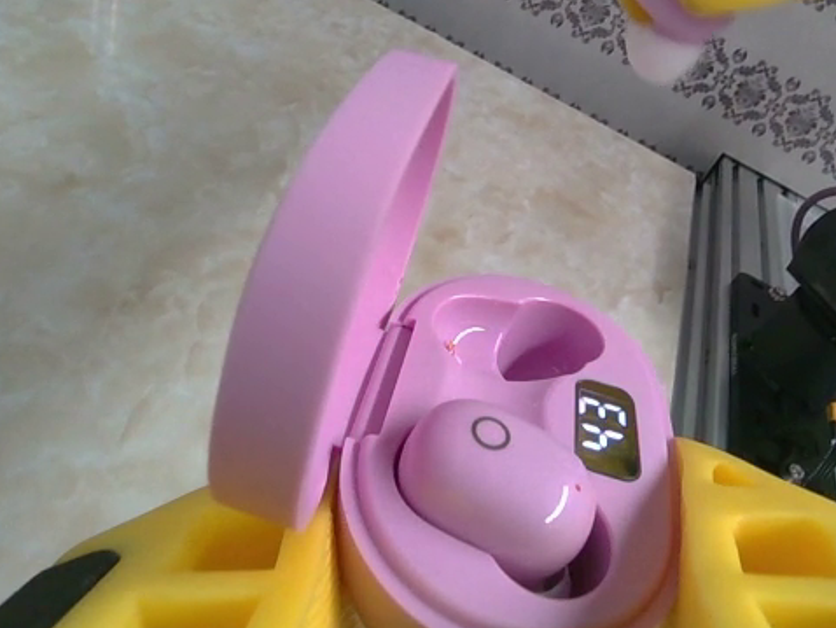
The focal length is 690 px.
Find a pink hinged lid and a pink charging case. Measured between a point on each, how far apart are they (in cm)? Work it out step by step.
Pink hinged lid: at (334, 252), depth ~ 6.0 cm
Pink charging case: at (331, 376), depth ~ 6.0 cm
Gap across the image ~ 1.1 cm
Depth gap = 6.0 - 6.0 = 0.0 cm
Total distance = sqrt(gap across the image**2 + depth gap**2) = sqrt(1.1**2 + 0.0**2) = 1.1 cm
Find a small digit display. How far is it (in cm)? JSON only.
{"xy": [607, 438], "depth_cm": 8.3}
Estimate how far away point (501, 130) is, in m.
0.585
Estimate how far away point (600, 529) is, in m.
0.073
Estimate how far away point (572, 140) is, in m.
0.623
